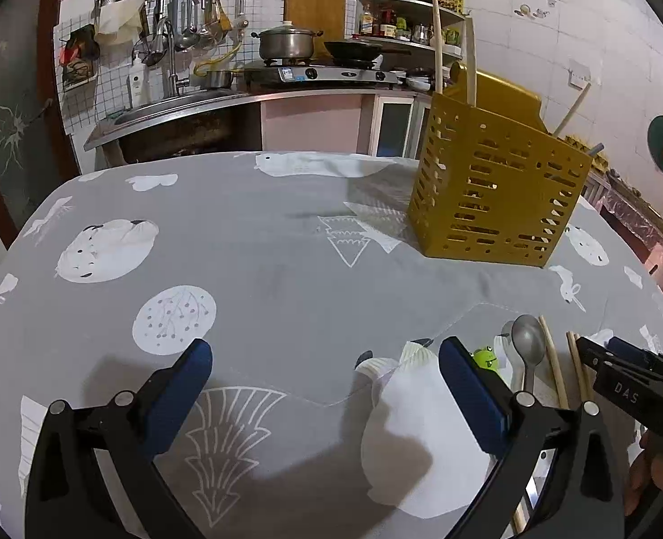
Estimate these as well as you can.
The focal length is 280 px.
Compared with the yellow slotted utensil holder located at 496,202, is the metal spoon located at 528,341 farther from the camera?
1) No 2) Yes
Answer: 1
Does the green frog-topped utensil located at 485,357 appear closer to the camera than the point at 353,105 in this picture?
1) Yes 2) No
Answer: 1
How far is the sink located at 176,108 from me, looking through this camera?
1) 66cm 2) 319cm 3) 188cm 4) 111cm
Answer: 1
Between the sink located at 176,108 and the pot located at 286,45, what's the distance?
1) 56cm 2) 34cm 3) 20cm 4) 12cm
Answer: 1
